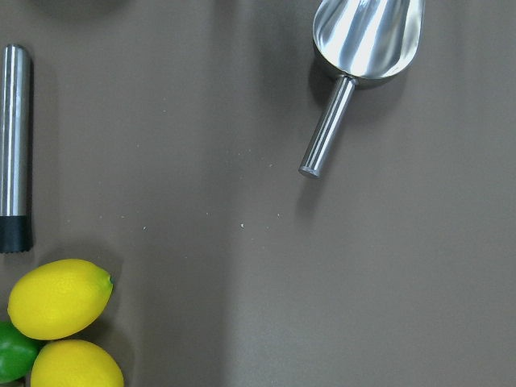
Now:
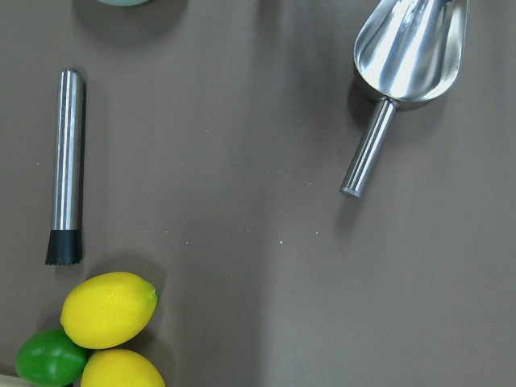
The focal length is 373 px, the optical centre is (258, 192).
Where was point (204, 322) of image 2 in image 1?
[163, 309]
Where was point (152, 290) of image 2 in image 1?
[107, 277]
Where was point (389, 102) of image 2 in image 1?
[349, 79]
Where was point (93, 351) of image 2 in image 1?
[46, 342]
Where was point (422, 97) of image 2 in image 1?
[382, 75]
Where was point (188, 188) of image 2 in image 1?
[144, 170]
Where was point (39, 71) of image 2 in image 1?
out of view
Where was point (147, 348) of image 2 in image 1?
[104, 338]
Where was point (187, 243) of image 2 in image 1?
[144, 228]
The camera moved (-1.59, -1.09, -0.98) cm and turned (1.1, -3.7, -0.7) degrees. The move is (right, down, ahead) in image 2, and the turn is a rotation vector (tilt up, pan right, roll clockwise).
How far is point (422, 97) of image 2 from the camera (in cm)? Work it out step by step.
In image 1: (382, 75)
Lens distortion: small
With the camera's turn undone = (382, 75) rotated by (-1.1, 3.7, 0.7) degrees = (410, 82)
Parallax in y = 82 − 97 = -15 px
Pixels from centre = 82 − 192 = -110 px
Depth = (focal length × move down − pixels from centre × move ahead) ÷ parallax = (373 × (-1.09) − (-110) × (-0.98)) ÷ (-15) = (-406.57 − 107.8) ÷ (-15) = -514.37 ÷ (-15) = 34.3 cm
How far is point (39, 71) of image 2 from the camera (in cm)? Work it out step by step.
In image 1: out of view, so can't triangulate
Depth ≈ 41.9 cm
